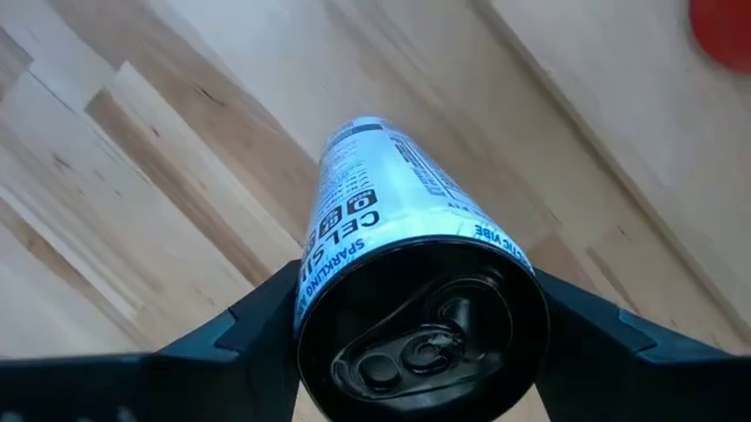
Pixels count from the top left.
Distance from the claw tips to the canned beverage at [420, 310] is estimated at 34mm.
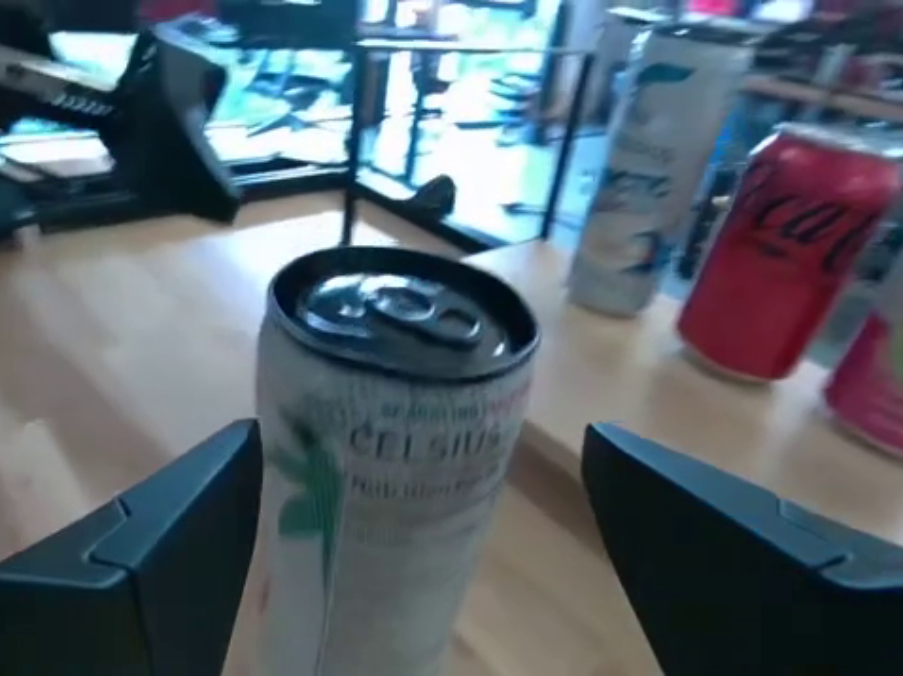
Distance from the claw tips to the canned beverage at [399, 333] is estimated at 22mm.
